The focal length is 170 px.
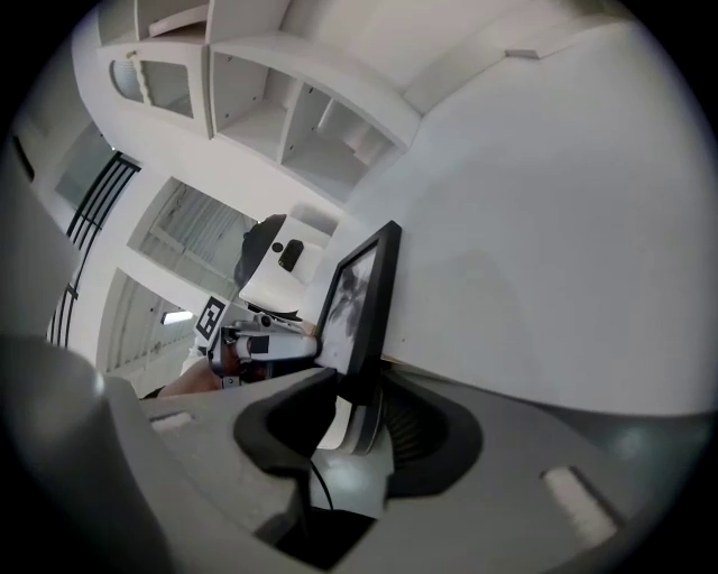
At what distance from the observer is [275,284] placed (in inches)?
30.05

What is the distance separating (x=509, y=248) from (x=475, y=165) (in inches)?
4.06

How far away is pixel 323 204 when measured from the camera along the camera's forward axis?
0.948 meters

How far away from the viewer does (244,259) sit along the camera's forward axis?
2.359ft

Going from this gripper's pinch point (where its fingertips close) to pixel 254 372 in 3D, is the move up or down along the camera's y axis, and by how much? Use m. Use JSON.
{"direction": "down", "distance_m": 0.059}

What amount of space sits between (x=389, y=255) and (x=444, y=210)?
63mm

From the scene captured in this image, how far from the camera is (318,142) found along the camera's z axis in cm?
47.4

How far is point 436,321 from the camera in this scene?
0.094 metres

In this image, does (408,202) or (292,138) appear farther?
(292,138)

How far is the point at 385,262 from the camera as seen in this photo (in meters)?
0.144

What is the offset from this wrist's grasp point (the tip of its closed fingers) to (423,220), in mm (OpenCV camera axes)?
(68, -116, 43)

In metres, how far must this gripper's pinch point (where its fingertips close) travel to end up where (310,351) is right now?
0.072

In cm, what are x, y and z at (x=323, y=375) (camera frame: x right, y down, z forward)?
(-2.1, 5.2, 9.2)

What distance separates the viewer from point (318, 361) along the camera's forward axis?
15.9 centimetres

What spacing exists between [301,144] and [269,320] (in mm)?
550

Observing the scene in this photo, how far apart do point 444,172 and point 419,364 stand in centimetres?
19.2

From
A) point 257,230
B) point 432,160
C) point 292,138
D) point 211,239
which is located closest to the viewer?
point 432,160

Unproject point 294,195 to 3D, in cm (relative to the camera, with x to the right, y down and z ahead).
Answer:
(-40.8, -56.7, 94.4)

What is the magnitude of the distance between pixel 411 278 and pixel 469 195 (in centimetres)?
8.4

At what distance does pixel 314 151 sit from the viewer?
467mm

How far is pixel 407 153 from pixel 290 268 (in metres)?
0.702

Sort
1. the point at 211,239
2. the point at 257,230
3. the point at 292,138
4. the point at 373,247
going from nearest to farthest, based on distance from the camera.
the point at 373,247 → the point at 292,138 → the point at 257,230 → the point at 211,239

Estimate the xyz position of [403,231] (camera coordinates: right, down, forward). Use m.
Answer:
(0.046, -0.058, 0.170)

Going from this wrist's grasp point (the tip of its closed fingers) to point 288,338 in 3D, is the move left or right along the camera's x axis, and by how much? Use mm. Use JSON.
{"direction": "left", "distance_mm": 68}

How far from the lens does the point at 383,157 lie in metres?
0.394

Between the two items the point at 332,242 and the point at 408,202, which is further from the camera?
the point at 332,242

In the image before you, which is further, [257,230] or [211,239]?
[211,239]
